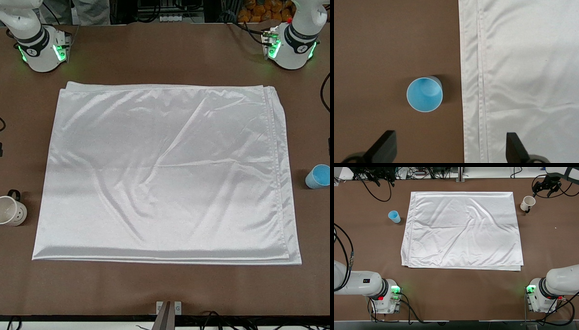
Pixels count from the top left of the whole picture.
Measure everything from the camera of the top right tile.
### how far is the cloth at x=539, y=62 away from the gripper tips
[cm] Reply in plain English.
Distance from the fingertips to the cloth at x=539, y=62: 37.8 cm.

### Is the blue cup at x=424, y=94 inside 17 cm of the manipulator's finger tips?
no

